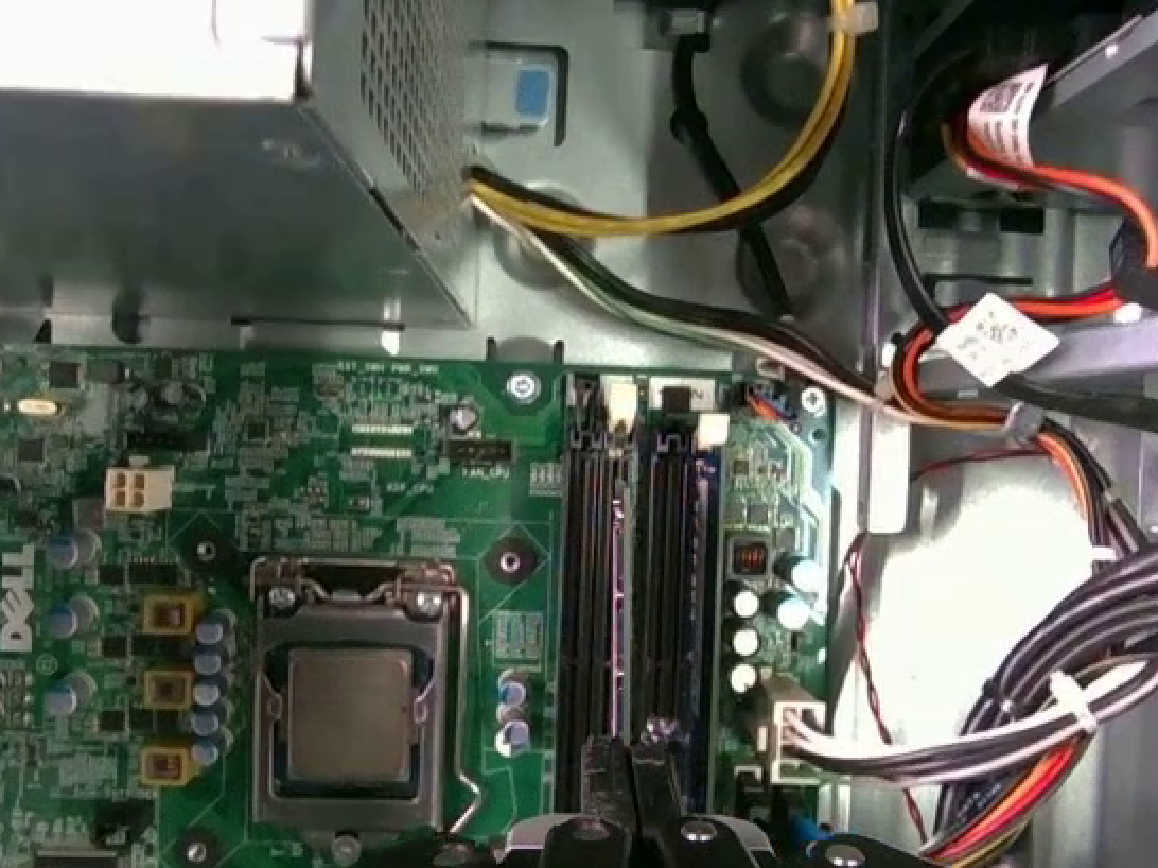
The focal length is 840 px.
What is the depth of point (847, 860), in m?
0.10
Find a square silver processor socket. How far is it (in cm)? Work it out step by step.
Pixel: (351, 697)
Endpoints: (349, 650), (349, 784)
Apparent size = 784 − 650 = 134 px
Actual size ≈ 3.3 cm
Depth = focal length × actual size / apparent size = 840 × 3.3 / 134 = 20.7 cm
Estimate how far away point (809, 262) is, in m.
0.22
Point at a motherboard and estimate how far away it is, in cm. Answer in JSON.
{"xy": [255, 614], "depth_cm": 20.6}
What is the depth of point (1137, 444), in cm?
17.3
